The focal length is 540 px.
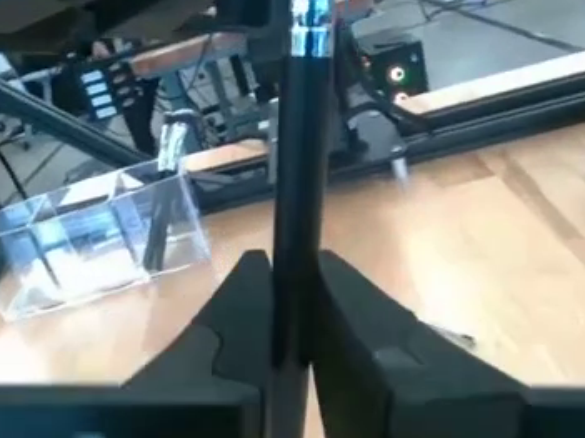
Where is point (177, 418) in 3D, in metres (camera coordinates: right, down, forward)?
(-0.007, 0.012, 0.033)

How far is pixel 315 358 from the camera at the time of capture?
0.095 metres

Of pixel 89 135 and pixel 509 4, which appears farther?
pixel 509 4

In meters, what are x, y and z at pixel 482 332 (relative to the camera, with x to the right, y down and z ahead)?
(0.103, 0.062, 0.309)

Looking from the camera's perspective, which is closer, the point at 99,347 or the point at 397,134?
the point at 99,347

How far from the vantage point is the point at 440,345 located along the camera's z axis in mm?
72

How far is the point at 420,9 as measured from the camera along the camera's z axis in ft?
13.693

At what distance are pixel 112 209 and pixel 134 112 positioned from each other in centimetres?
153.1

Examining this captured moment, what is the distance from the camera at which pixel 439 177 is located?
0.481m

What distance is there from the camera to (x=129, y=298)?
43.2 cm

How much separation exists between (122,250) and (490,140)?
0.345 metres

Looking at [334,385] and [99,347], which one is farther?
[99,347]

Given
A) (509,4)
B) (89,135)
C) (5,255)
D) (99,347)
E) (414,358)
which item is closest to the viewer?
(414,358)

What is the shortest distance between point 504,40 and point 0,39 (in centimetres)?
375.3

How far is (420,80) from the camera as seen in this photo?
8.485ft

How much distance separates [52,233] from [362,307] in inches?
16.04

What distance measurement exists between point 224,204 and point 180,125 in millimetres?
92

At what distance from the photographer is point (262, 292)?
8.6cm

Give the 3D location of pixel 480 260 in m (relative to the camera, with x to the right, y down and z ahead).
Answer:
(0.121, 0.026, 0.365)

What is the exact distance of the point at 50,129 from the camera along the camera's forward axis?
18.89 inches

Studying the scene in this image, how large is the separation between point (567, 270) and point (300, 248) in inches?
11.50

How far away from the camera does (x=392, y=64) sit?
2543 mm

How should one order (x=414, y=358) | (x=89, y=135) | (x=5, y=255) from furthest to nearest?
1. (x=89, y=135)
2. (x=5, y=255)
3. (x=414, y=358)
